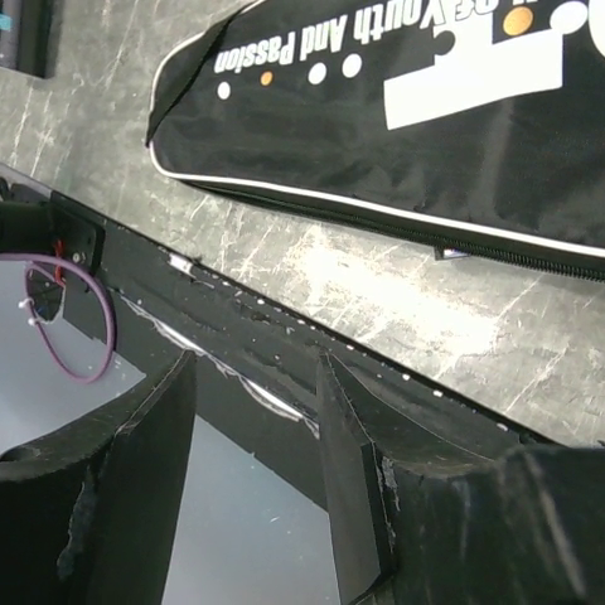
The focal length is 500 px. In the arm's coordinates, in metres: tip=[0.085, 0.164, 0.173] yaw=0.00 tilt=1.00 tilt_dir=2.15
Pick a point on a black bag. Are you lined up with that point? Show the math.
Black bag: pixel (493, 129)
Going straight down, the gripper lands at: (461, 311)
Gap right in the picture ≈ 0.026 m
Gap up in the picture ≈ 0.088 m
Picture right, in the arm's axes = (cos(yaw), sin(yaw)) = (cos(0.00), sin(0.00)) = (1.000, 0.000)
Picture up, in the arm's axes = (-sin(yaw), cos(yaw)) = (0.000, 1.000)
Move = gap right * picture right + gap up * picture up = 0.026 * (1.000, 0.000) + 0.088 * (0.000, 1.000) = (0.026, 0.088) m
Goal = tip + move = (0.085, 0.164) + (0.026, 0.088) = (0.111, 0.252) m
Distance to move = sqrt(0.026^2 + 0.088^2) = 0.092 m
Lined up (within 0.02 m)? 0.092 >= 0.02, so no
